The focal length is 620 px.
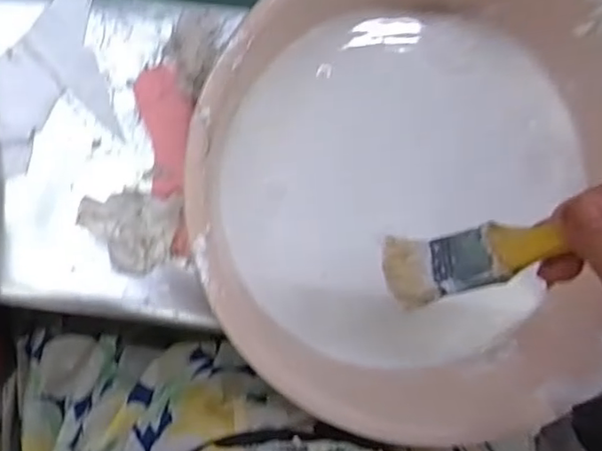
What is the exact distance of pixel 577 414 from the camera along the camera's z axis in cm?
41.4

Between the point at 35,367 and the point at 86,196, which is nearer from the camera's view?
the point at 86,196

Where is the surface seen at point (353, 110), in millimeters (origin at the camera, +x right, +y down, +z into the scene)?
(33, -85, 485)

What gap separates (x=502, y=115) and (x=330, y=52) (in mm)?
136

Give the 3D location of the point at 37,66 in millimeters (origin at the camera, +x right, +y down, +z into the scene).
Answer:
(-204, -125, 450)

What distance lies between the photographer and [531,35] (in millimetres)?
474

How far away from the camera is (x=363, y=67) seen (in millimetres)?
475

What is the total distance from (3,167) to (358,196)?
27.5 centimetres

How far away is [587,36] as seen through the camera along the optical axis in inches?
17.85

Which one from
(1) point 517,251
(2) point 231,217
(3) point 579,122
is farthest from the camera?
(3) point 579,122

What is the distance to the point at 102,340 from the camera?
0.54 metres

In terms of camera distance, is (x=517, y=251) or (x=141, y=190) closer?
(x=517, y=251)

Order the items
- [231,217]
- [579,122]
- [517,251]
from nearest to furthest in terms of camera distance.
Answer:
1. [517,251]
2. [231,217]
3. [579,122]

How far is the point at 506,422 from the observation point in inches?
17.01

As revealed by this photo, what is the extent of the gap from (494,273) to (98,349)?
340 mm

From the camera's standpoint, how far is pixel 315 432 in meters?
0.45

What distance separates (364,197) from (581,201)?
0.646ft

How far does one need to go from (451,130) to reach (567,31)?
0.300 ft

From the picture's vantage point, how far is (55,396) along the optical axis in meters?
0.51

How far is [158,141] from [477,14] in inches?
9.37

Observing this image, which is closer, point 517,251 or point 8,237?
point 517,251

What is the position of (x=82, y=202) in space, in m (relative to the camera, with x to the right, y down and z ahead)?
(-0.172, -0.018, 0.462)

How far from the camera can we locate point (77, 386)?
1.647 ft
